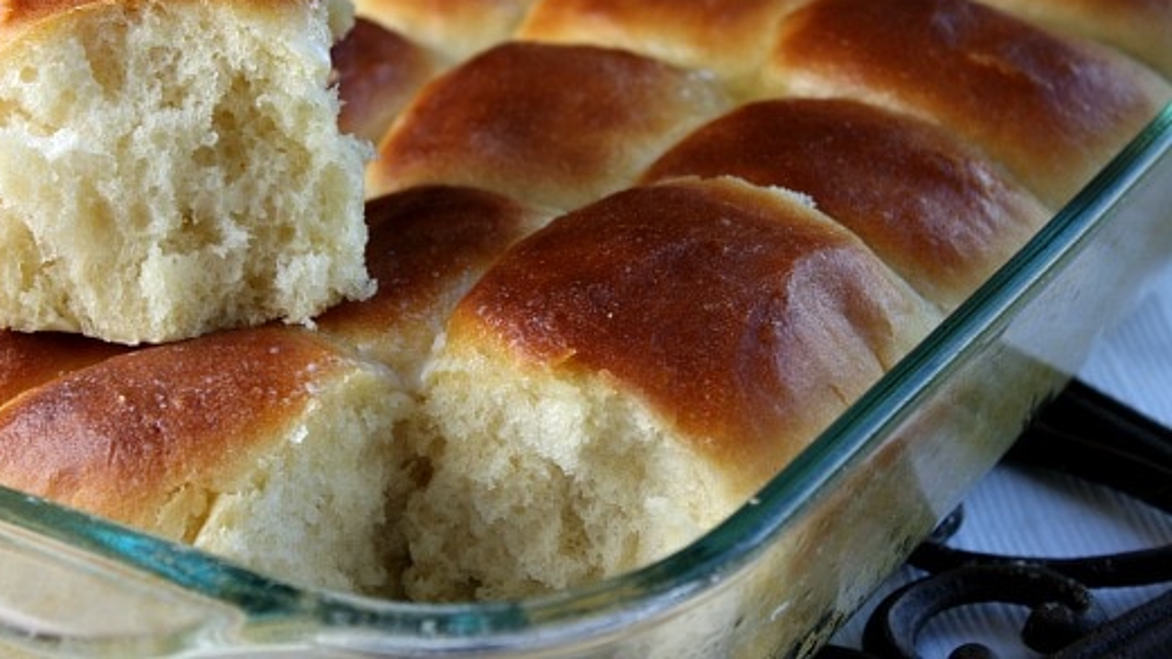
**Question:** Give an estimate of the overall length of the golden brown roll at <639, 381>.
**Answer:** 7.1cm

